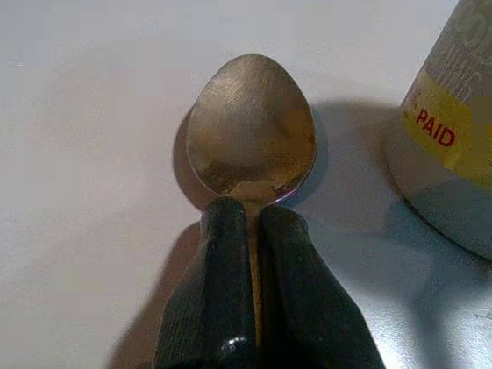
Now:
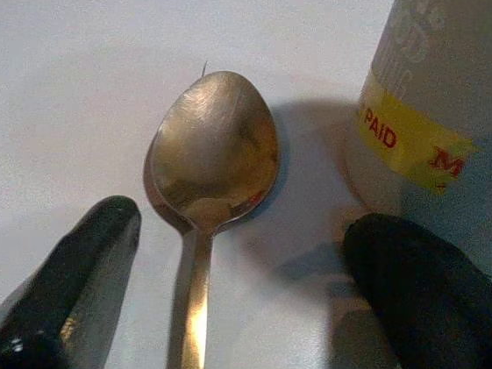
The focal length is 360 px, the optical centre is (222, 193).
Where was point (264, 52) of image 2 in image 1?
[298, 51]
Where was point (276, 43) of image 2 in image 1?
[310, 43]
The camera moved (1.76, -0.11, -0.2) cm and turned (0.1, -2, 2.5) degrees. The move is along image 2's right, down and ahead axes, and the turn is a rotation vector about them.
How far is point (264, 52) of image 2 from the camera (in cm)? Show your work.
Match in image 1: (298, 51)
Lens distortion: small
Without the rotation = (298, 51) rotated by (-0.1, 2, -2.5) degrees = (305, 47)
Parallax in x = 305 - 264 = 41 px
Pixels from centre = 305 - 222 = 83 px
Depth = (focal length * move right - pixels from centre * move ahead) / parallax = (360 * 1.76 - 83 * (-0.2)) / 41 = (633.6 - (-16.6)) / 41 = 650.2 / 41 = 15.9 cm
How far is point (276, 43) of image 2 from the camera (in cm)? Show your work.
Match in image 1: (310, 43)
Lens distortion: small
Without the rotation = (310, 43) rotated by (-0.1, 2, -2.5) degrees = (317, 38)
Parallax in x = 317 - 276 = 41 px
Pixels from centre = 317 - 222 = 95 px
Depth = (focal length * move right - pixels from centre * move ahead) / parallax = (360 * 1.76 - 95 * (-0.2)) / 41 = (633.6 - (-19)) / 41 = 652.6 / 41 = 15.9 cm
